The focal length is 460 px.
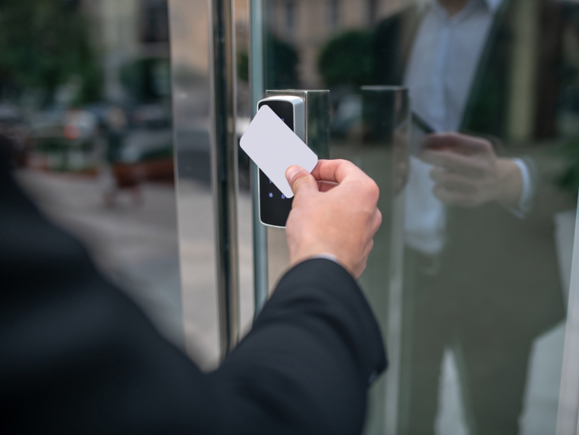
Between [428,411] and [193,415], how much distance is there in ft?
3.50

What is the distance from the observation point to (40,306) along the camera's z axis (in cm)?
33

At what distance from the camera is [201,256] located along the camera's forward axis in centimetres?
116

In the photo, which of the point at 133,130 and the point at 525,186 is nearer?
the point at 525,186

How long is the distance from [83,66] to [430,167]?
6255 mm

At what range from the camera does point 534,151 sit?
0.88 meters

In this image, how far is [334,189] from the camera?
587mm

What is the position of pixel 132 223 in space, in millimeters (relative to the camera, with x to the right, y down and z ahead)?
(-1730, 61, 5114)

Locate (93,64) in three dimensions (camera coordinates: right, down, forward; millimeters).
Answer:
(-2528, -1974, 6013)

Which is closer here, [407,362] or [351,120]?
[351,120]

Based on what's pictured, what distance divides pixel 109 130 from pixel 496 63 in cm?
550

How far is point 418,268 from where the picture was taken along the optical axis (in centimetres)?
112

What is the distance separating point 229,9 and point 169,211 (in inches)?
183

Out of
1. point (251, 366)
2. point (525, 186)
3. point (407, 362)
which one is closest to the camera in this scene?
point (251, 366)

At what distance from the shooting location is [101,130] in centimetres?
570

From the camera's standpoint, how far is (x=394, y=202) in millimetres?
1089

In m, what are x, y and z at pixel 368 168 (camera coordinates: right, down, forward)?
(0.18, -0.11, 1.08)

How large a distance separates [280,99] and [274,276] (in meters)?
0.32

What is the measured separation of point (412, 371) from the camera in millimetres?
1218

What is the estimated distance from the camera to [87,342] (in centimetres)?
33

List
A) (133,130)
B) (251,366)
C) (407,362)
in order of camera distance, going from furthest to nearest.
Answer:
(133,130), (407,362), (251,366)

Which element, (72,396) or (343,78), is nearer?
(72,396)

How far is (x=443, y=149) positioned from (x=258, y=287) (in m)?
0.54
